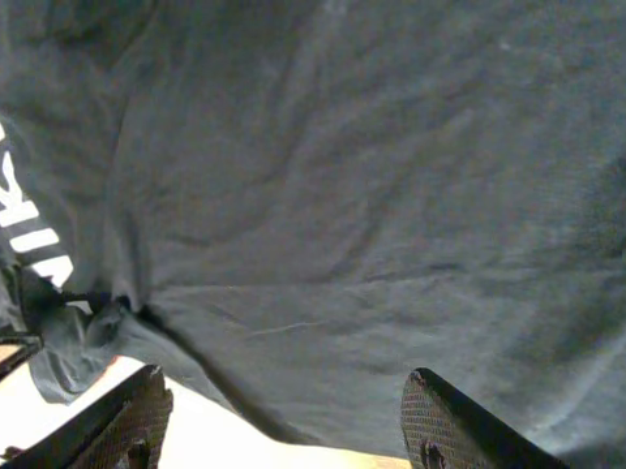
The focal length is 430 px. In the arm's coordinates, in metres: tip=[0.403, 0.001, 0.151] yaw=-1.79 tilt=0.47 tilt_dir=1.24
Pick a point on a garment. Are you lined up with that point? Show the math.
Garment: at (368, 189)
Spot straight below the gripper: (419, 202)
Offset right in the image ≈ -0.028 m
Offset up in the image ≈ 0.003 m
Image right, in the arm's axes = (cos(yaw), sin(yaw)) = (cos(-1.79), sin(-1.79)) = (-0.217, -0.976)
Image up, in the arm's axes = (-sin(yaw), cos(yaw)) = (0.976, -0.217)
Move = offset right * image right + offset up * image up = -0.028 * (-0.217, -0.976) + 0.003 * (0.976, -0.217) = (0.009, 0.027) m
Goal = tip + move = (0.403, 0.001) + (0.009, 0.027) = (0.412, 0.028) m
Distance to move = sqrt(0.009^2 + 0.027^2) = 0.028 m
Lined up (within 0.02 m)? 0.028 >= 0.02, so no
